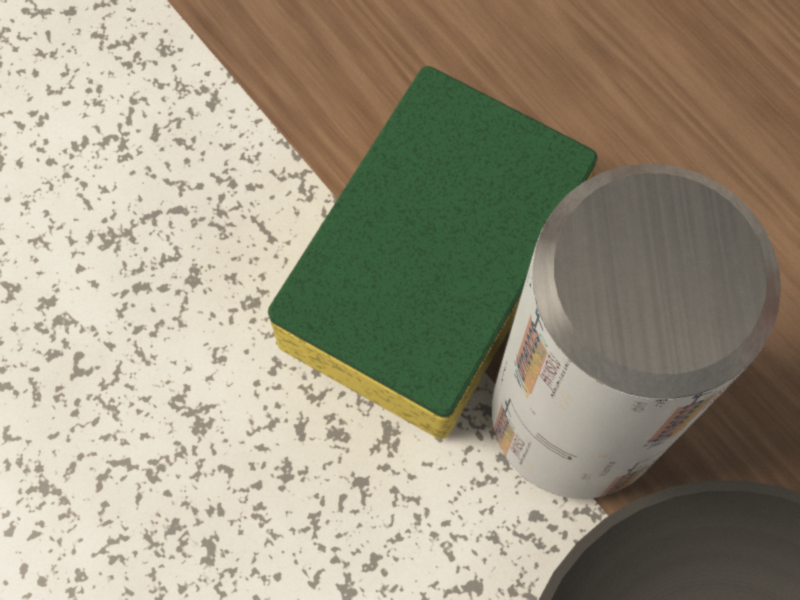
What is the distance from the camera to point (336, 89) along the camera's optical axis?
0.436m

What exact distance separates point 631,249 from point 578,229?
0.012 m

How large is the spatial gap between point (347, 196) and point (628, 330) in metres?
0.137

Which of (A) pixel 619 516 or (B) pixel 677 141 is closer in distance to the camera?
(A) pixel 619 516

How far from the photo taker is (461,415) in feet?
1.318

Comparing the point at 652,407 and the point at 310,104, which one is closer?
the point at 652,407

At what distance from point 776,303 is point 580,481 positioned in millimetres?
105

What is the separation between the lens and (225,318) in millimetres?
411

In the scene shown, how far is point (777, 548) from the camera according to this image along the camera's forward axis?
377mm

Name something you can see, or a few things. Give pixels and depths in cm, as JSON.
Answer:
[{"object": "can", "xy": [630, 325], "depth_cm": 27.0}]

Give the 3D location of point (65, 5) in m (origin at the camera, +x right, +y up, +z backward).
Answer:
(-0.115, 0.101, -0.446)

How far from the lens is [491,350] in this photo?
385 mm

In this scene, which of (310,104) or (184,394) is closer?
(184,394)

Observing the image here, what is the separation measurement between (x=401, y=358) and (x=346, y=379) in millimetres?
28

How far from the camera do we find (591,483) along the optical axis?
0.364 metres

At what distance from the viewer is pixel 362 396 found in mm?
404

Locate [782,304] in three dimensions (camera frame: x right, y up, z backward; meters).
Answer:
(0.121, -0.001, -0.413)

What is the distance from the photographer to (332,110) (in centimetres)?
43.3
